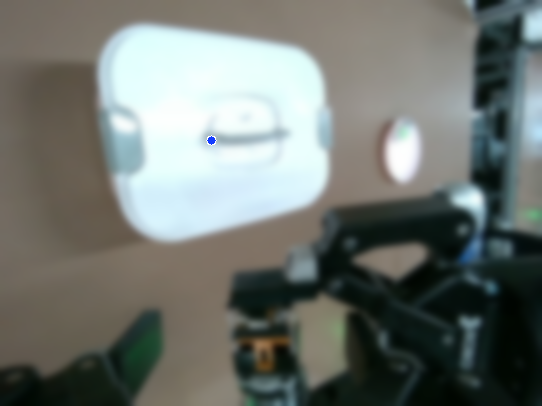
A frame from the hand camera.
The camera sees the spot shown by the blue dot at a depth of 0.398m.
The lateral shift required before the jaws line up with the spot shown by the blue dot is 0.065m to the left.
